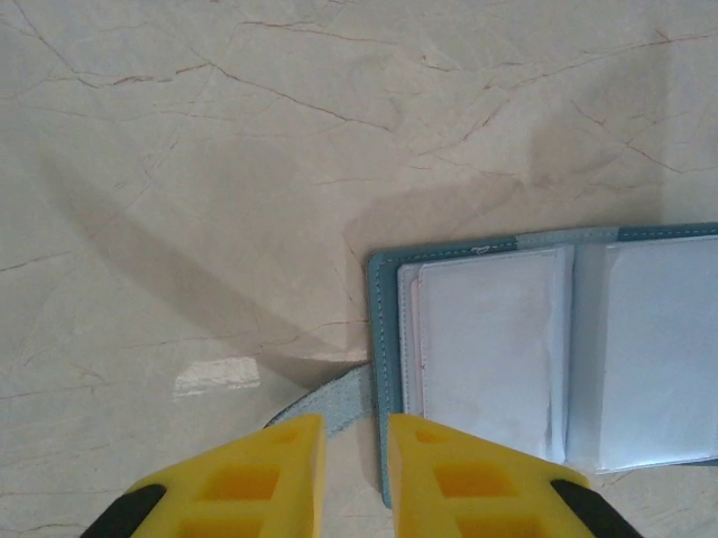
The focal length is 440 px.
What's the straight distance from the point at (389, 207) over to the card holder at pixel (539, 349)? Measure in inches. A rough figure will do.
roughly 3 in

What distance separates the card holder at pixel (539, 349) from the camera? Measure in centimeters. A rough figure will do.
Looks like 17 cm.

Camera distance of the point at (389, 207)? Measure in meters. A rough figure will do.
0.15 m or so.

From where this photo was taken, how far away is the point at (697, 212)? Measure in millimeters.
184 mm.

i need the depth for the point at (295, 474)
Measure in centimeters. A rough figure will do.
That's 7 cm.

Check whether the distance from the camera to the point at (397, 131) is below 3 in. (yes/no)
no

